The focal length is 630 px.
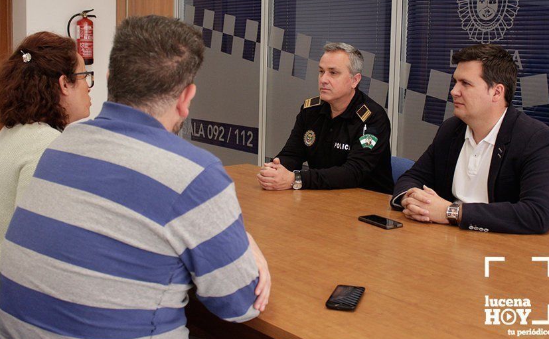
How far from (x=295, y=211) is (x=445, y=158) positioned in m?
0.71

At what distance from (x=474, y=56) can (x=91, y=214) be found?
1.84 m

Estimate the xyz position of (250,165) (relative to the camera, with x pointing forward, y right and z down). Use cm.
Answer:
(352, -13, -2)

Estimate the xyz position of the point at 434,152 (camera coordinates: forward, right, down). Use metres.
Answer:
(2.72, 0.69, -0.07)

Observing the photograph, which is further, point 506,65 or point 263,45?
point 263,45

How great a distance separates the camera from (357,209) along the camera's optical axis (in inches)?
98.7

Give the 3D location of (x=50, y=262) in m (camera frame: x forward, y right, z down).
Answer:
(1.24, -0.44, 0.18)

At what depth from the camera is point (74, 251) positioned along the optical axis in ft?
4.02

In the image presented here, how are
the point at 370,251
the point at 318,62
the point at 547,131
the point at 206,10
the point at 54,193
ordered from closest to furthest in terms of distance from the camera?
the point at 54,193 < the point at 370,251 < the point at 547,131 < the point at 318,62 < the point at 206,10

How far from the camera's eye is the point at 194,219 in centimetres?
123

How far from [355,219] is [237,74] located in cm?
315

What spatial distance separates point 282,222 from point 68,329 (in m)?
1.12

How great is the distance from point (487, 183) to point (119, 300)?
66.1 inches

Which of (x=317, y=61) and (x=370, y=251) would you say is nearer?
(x=370, y=251)

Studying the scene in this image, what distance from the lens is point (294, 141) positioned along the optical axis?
3.46m

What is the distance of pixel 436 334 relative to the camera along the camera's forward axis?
1337mm

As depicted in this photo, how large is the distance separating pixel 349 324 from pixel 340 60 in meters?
2.16

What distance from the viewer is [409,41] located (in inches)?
161

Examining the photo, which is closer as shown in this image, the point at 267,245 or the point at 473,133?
the point at 267,245

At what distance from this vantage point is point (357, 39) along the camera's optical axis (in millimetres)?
4353

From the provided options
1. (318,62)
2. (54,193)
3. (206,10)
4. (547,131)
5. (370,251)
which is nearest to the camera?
(54,193)

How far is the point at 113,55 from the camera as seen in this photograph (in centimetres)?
136

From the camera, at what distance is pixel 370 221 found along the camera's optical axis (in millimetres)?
2271
